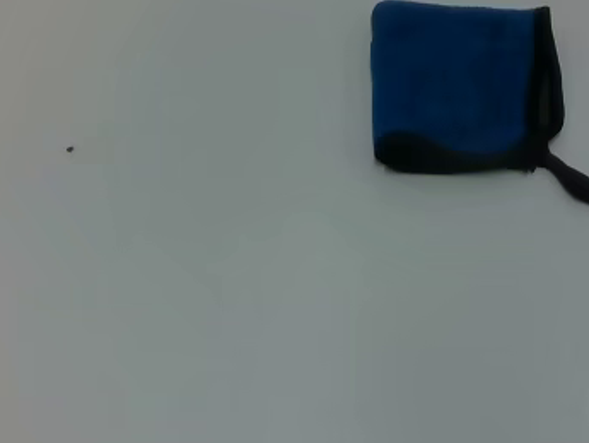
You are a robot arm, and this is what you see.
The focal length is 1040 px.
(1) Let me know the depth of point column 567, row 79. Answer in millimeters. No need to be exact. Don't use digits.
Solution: six hundred twenty-four millimetres
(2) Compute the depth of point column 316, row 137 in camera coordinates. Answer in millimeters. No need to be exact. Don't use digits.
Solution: five hundred ninety-eight millimetres
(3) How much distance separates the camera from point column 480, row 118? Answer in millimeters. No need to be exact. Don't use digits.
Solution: five hundred eighty-nine millimetres
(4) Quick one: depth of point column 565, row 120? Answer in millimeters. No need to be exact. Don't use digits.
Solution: six hundred six millimetres
